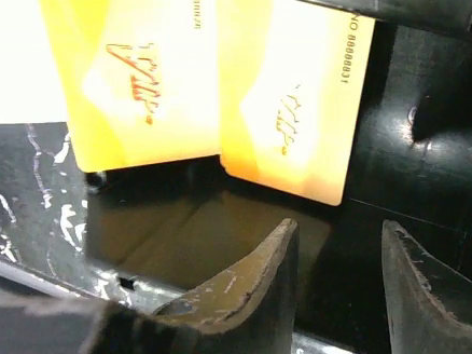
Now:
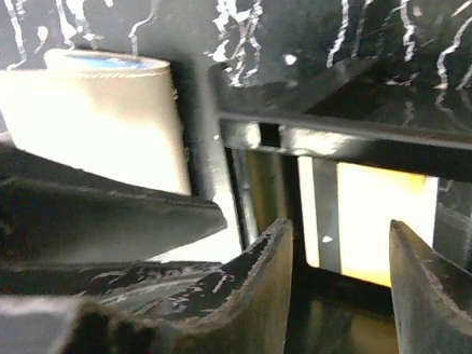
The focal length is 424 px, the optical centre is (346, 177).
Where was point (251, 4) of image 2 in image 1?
out of view
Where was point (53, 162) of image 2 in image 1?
out of view
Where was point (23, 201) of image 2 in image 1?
out of view
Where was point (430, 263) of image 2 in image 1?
on the gripper
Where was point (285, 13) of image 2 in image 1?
out of view
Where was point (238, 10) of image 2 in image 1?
out of view
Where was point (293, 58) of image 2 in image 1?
out of view
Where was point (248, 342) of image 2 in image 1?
on the gripper
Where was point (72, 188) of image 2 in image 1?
out of view
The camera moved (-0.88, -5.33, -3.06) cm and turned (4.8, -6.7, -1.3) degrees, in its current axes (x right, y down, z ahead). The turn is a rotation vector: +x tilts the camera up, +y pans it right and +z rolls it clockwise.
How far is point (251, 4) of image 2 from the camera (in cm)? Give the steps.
Same point in image 1: out of view, so can't triangulate
Depth ≈ 18.0 cm
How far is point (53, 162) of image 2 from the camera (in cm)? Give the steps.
Same point in image 1: out of view, so can't triangulate
Depth ≈ 13.3 cm
